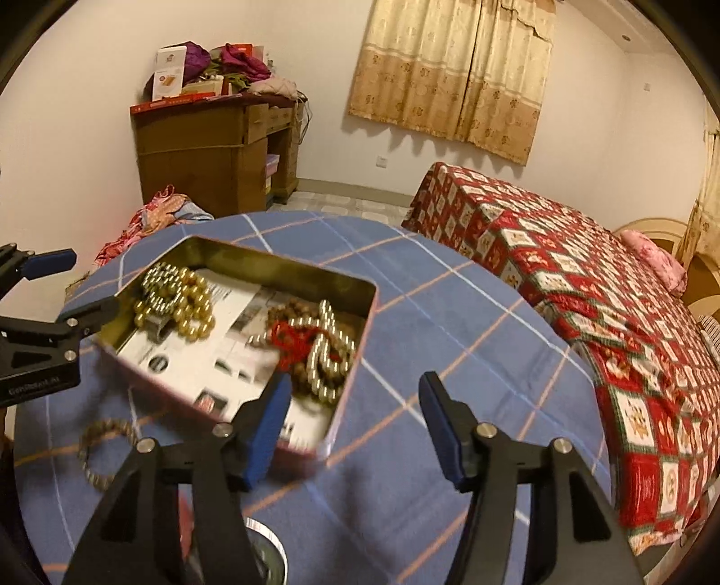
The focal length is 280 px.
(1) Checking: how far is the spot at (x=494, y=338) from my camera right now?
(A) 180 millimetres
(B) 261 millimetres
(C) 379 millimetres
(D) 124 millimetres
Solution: B
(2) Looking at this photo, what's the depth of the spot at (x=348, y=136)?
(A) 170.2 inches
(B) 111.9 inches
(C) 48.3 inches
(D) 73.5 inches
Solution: D
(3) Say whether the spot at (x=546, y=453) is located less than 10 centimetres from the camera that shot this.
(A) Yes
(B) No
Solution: A
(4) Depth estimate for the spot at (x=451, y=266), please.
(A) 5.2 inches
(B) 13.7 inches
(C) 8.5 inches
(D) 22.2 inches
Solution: B
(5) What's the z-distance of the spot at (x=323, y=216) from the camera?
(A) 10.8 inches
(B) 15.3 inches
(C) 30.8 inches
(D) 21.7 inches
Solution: B
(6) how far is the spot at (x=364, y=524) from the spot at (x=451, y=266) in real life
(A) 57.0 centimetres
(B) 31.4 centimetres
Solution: B
